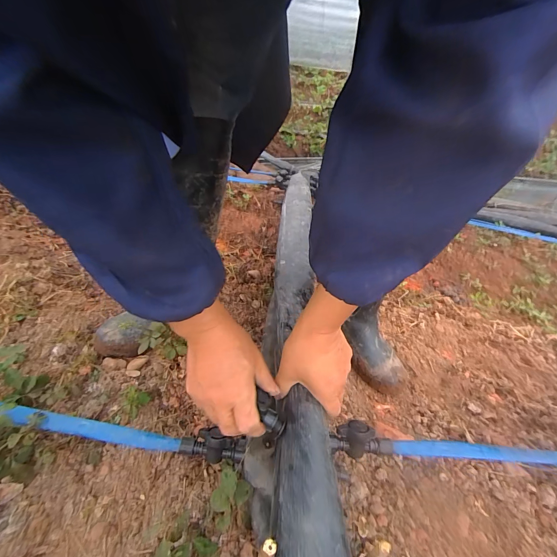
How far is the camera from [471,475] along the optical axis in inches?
16.93

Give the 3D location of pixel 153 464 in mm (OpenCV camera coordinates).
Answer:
(-176, 263, 409)

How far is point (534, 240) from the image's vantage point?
4.716ft

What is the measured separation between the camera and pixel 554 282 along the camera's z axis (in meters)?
1.224

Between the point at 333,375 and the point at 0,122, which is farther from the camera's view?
the point at 333,375

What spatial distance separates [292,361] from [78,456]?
1.131 feet

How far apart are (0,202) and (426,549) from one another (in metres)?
1.761

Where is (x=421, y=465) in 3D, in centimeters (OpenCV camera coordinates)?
(21.6, 28.5, 45.1)

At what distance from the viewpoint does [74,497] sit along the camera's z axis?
0.376 metres

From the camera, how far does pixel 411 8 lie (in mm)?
186

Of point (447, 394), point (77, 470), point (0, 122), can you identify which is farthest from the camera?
point (447, 394)

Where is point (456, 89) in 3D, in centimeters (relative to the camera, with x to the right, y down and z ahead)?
(9.3, -9.8, 16.7)

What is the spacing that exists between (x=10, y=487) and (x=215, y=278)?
39.2cm

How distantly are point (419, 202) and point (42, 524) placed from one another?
0.539 m

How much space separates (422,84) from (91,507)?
1.805 feet

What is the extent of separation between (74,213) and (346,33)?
1.576m

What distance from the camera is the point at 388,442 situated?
0.382 metres

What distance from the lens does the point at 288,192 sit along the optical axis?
111.5 cm

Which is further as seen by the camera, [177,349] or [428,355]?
[428,355]

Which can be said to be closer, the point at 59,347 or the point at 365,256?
the point at 365,256

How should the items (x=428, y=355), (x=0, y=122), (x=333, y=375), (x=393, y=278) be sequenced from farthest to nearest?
1. (x=428, y=355)
2. (x=333, y=375)
3. (x=393, y=278)
4. (x=0, y=122)

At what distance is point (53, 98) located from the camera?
190 millimetres

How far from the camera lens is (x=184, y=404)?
1.688 ft
